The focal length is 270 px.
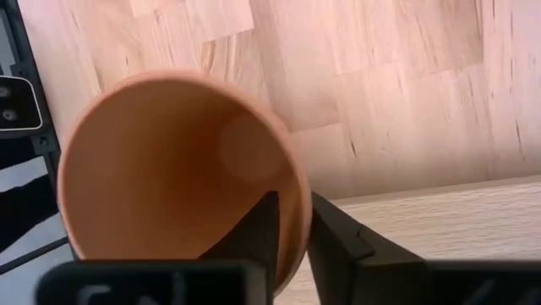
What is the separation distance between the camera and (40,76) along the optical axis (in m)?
0.235

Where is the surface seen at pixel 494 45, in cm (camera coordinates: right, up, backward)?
(14.1, 6.9, -17.0)

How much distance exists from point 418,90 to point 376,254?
6.12 inches

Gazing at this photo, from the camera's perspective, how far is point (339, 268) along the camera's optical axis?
0.069 metres

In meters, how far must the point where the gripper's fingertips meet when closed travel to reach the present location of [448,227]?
0.097

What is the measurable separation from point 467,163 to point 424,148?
29mm

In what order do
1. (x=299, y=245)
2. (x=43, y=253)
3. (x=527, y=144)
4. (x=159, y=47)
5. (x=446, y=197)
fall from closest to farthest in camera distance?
(x=299, y=245), (x=446, y=197), (x=527, y=144), (x=159, y=47), (x=43, y=253)

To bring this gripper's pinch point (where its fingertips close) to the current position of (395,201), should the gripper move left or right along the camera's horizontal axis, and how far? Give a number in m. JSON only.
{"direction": "right", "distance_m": 0.059}

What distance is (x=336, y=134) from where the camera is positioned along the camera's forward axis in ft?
0.634

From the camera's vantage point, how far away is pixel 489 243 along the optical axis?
145 millimetres

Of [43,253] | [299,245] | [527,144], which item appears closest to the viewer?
[299,245]

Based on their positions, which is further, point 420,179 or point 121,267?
point 420,179

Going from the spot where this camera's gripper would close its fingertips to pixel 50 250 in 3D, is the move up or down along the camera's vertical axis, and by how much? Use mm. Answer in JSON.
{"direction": "down", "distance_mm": 70}

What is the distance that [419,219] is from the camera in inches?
5.91

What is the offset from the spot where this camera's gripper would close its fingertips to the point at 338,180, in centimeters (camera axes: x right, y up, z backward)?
(3.9, 0.1, -8.7)

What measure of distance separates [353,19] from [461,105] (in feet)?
0.295

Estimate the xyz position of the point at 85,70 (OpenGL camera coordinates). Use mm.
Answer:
(-152, 70, -226)

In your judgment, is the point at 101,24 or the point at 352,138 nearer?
the point at 352,138

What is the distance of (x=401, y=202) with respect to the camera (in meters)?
0.151

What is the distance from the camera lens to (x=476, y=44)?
0.172m

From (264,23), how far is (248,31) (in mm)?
12

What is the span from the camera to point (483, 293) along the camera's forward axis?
0.038m

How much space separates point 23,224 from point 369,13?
0.347 meters

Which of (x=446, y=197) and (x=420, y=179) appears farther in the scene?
(x=420, y=179)

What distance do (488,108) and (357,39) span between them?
0.095 m

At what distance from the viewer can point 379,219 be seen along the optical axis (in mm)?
154

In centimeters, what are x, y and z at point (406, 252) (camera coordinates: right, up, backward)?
(3.2, -2.2, -6.3)
